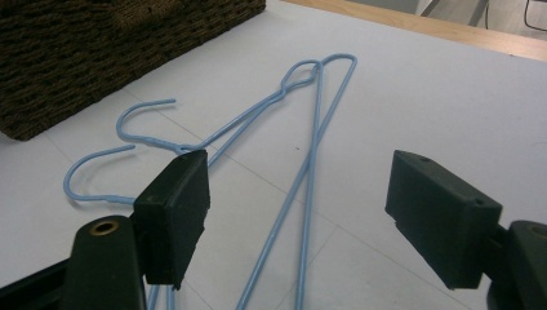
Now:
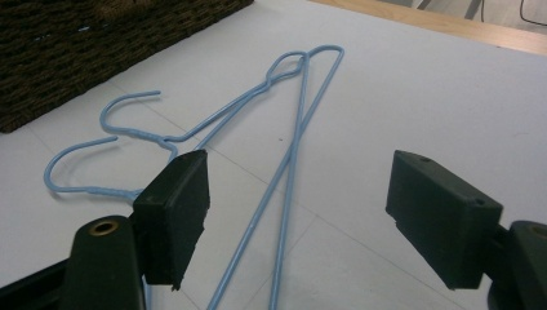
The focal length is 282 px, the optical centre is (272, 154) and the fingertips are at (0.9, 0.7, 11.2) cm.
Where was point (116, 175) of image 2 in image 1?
[134, 184]
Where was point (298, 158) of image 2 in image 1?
[316, 167]
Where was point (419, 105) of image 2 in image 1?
[433, 113]
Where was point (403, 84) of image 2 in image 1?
[416, 93]
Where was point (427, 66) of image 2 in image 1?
[439, 75]
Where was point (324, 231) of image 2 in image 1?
[345, 242]
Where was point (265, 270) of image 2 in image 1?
[287, 281]
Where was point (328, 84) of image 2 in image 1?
[342, 93]
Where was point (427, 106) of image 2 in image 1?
[441, 115]
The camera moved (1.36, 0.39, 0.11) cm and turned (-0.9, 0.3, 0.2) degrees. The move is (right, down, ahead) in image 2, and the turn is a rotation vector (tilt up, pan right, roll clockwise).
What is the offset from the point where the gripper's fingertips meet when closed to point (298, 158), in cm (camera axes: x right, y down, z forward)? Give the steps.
In image 1: (316, 167)
Lens distortion: small
Without the rotation = (316, 167) rotated by (0.9, -0.3, -0.2) degrees = (315, 162)
Shift in x = 315 - 298 = 17 px
Pixels from centre = 315 - 272 = 43 px
Depth = (focal length * move right - pixels from centre * move ahead) / shift = (282 * 1.36 - 43 * 0.11) / 17 = (383.52 - 4.73) / 17 = 378.79 / 17 = 22.3 cm
Right of the camera = (x - centre x) * depth / focal length = (298 - 272) * 22.3 / 282 = 2.1 cm
Down from the camera = (y - centre y) * depth / focal length = (158 - 154) * 22.3 / 282 = 0.3 cm
Offset = (right, down, depth) - fingertips = (2.1, 0.3, 22.3) - (0.9, 0.7, 11.2) = (1.2, -0.4, 11.1) cm
Would the fingertips close on that exact spot? no
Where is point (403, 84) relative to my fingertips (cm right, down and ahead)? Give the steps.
In image 1: (416, 93)
Lens distortion: small, but the parallax is too slight for a reliable depth
Depth by eye ~ 28.4 cm
Right of the camera = (x - centre x) * depth / focal length = (403 - 272) * 28.4 / 282 = 13.2 cm
Down from the camera = (y - centre y) * depth / focal length = (84 - 154) * 28.4 / 282 = -7.0 cm
Offset = (right, down, depth) - fingertips = (13.2, -7.0, 28.4) - (0.9, 0.7, 11.2) = (12.3, -7.7, 17.2) cm
Would the fingertips close on that exact spot? no
